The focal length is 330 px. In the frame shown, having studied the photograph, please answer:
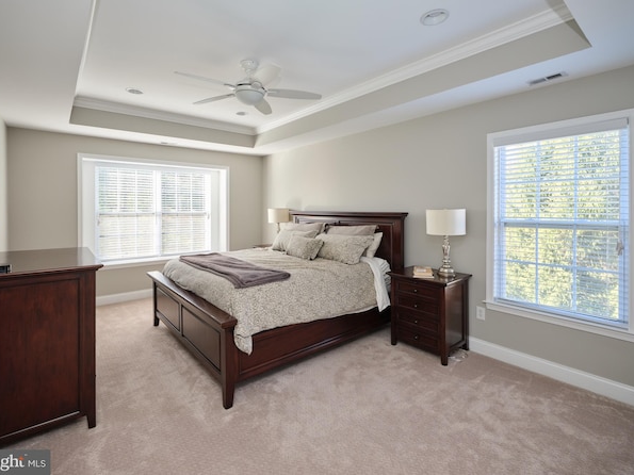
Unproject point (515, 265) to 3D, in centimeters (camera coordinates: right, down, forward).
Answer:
(180, 26, 305)

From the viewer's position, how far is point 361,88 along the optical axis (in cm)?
356

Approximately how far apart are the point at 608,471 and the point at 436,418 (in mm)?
873

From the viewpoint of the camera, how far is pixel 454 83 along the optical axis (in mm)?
2802

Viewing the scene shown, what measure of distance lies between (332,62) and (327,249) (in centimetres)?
194

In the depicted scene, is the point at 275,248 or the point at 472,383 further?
the point at 275,248

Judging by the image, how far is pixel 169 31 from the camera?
2.49 m

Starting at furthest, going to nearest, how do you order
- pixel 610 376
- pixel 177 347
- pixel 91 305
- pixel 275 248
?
pixel 275 248 → pixel 177 347 → pixel 610 376 → pixel 91 305

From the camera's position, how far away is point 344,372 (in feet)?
9.39

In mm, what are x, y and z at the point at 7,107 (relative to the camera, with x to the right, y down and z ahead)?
(-3035, -1281, 3263)

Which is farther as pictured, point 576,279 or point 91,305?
point 576,279

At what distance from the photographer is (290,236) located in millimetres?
4466

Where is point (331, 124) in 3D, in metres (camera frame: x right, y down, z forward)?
(0.18, -1.37, 4.03)

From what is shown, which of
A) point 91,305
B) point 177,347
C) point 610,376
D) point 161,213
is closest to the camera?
point 91,305

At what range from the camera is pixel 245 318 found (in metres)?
2.44

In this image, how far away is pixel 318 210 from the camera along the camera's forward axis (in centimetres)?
517

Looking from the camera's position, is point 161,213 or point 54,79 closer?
point 54,79

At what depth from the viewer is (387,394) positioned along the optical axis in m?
2.52

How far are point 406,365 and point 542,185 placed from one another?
1.94 metres

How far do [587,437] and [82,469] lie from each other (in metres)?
2.89

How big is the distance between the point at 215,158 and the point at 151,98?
1.90 meters

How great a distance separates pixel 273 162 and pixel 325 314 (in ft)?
12.7

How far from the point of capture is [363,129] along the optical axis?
13.9 ft
